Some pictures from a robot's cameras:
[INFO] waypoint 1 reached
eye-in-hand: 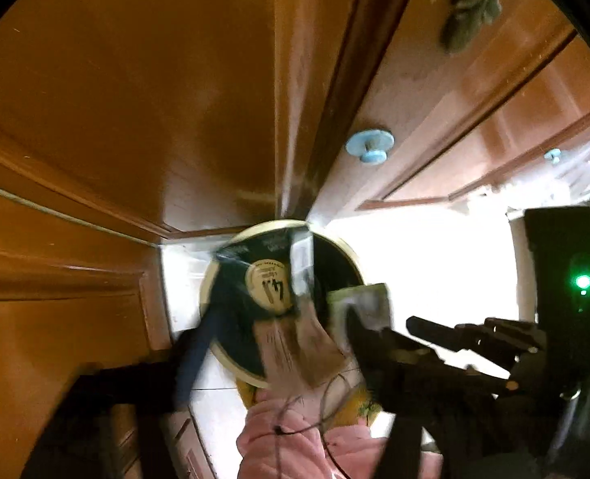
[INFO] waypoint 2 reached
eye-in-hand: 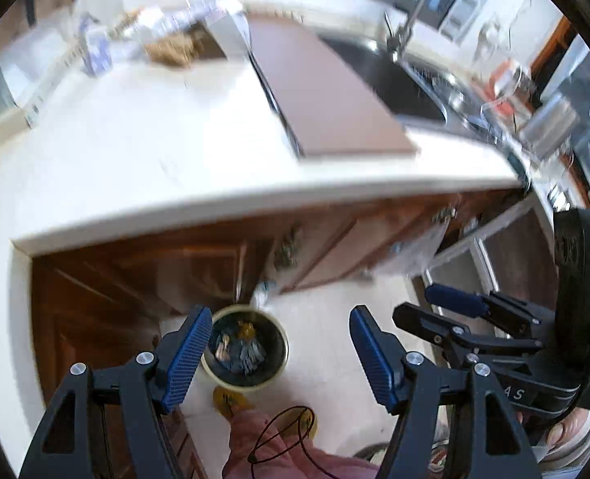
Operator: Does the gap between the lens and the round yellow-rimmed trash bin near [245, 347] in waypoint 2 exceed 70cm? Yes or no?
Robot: yes
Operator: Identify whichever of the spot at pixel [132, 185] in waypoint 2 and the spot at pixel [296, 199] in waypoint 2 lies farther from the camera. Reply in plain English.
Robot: The spot at pixel [296, 199] in waypoint 2 is deeper.
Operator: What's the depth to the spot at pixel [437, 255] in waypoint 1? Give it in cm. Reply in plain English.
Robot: About 70.9cm from the camera.
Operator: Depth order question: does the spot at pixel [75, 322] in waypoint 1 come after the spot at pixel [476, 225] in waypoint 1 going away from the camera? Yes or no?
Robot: no
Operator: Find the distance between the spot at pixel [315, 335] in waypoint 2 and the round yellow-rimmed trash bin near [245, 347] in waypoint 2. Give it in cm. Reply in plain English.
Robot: The distance is about 33.1cm.
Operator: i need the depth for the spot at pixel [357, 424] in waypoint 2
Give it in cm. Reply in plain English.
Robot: Its depth is about 93.4cm.
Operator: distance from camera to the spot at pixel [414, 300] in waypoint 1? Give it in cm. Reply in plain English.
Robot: Somewhere near 68.5cm.
